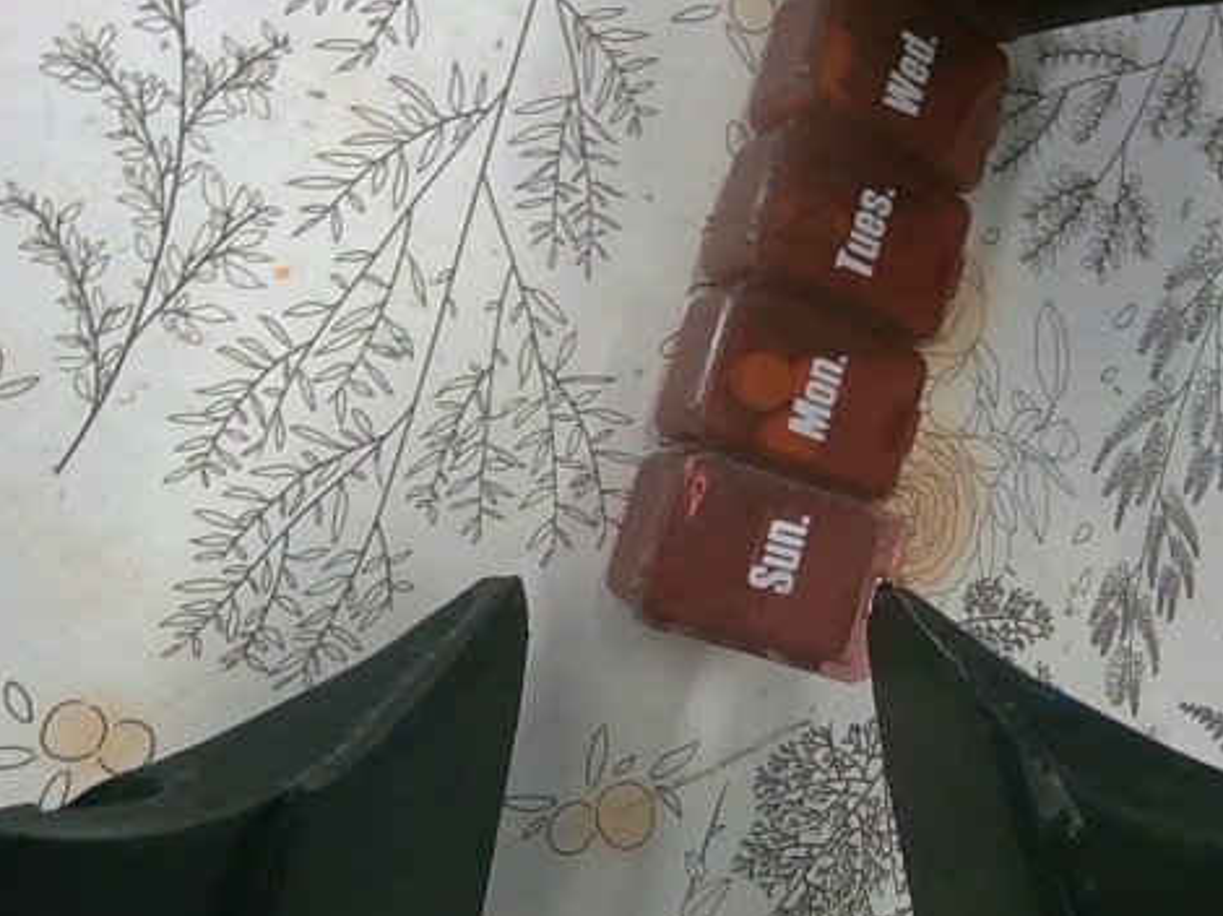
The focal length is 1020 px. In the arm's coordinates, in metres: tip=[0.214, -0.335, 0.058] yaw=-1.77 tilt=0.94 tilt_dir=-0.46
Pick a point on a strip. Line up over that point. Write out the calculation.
Strip: at (820, 295)
Where the gripper would land: (683, 602)
Offset right in the image ≈ 0.024 m
Offset up in the image ≈ 0.049 m
Image right, in the arm's axes = (cos(yaw), sin(yaw)) = (cos(-1.77), sin(-1.77)) = (-0.198, -0.980)
Image up, in the arm's axes = (-sin(yaw), cos(yaw)) = (0.980, -0.198)
Move = offset right × image right + offset up × image up = 0.024 × (-0.198, -0.980) + 0.049 × (0.980, -0.198) = (0.043, -0.033) m
New position = tip + move = (0.214, -0.335) + (0.043, -0.033) = (0.257, -0.368) m
Length of the move = √(0.043² + (-0.033)²) = 0.054 m
Lined up to begin with (within 0.02 m)? 0.054 ≥ 0.02, so no
